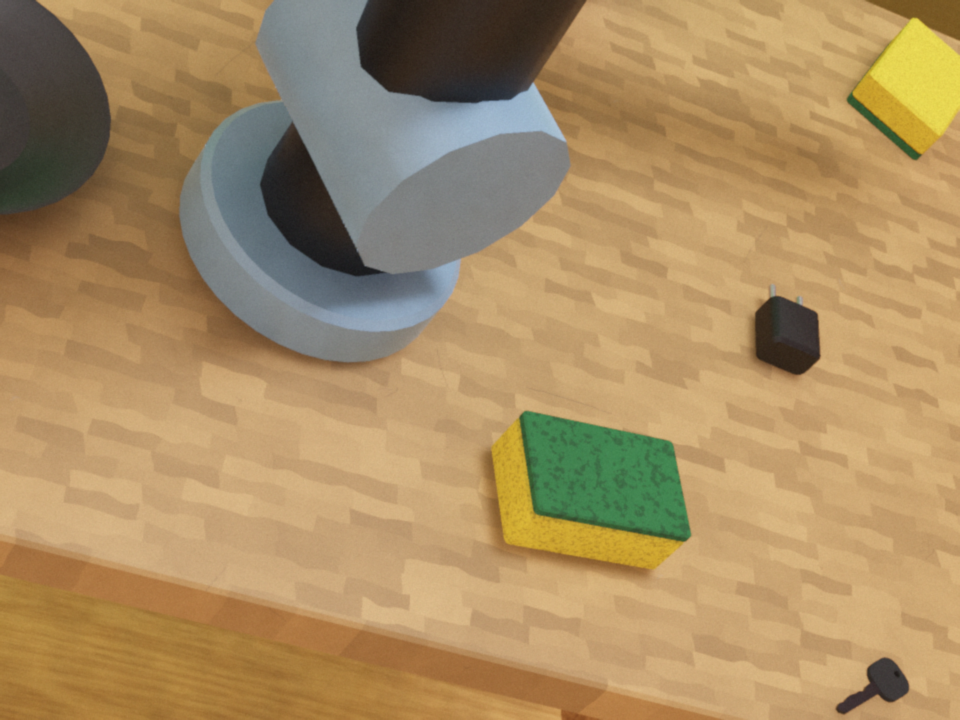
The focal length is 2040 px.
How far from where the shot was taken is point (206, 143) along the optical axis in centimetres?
100.7

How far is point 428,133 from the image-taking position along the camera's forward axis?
2.925 ft

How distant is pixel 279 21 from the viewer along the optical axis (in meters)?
0.94

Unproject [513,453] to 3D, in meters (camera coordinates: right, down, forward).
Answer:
(0.016, 0.046, 0.998)

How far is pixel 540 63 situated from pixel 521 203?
0.08 metres

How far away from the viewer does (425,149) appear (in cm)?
89.0

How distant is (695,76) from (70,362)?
1.708 ft

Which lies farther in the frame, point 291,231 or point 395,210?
point 291,231

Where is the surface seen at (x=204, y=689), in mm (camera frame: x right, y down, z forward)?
(-266, 318, 1967)

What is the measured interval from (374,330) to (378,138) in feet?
0.39

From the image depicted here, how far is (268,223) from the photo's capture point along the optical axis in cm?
98.5

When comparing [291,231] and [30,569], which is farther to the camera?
[291,231]

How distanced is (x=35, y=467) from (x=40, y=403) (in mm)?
34

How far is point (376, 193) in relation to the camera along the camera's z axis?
35.43 inches

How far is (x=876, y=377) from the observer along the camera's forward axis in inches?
47.57

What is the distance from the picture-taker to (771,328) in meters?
1.15

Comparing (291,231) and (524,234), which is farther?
(524,234)
